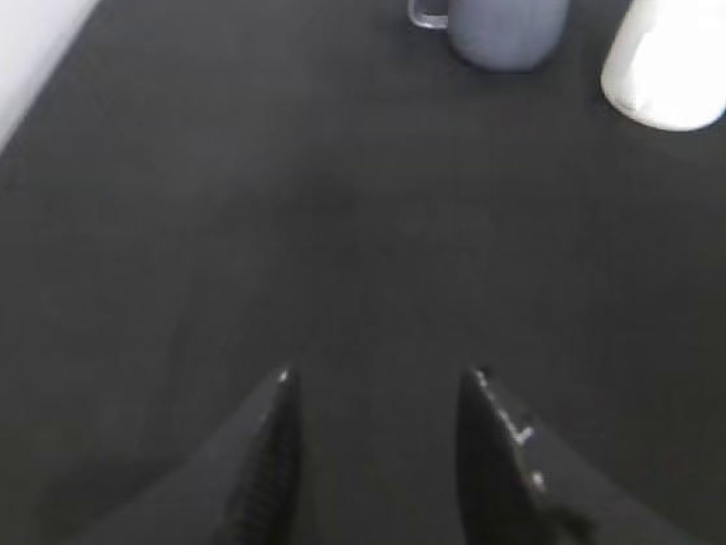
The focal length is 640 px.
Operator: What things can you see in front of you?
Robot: A gray mug, a white rounded object, a dark surface and your gripper fingers.
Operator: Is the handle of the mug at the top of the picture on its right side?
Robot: No, the mug's handle is on its left side.
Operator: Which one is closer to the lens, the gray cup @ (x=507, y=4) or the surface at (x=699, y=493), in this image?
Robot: The surface at (x=699, y=493).
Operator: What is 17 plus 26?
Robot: 43
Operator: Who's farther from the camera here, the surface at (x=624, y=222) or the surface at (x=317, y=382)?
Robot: The surface at (x=624, y=222).
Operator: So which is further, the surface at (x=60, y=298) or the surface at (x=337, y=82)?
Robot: The surface at (x=337, y=82).
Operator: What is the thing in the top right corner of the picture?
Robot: It's a smooth white object with a rounded base, only partly in view.
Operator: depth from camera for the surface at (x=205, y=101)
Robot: Around 45.5 centimeters.
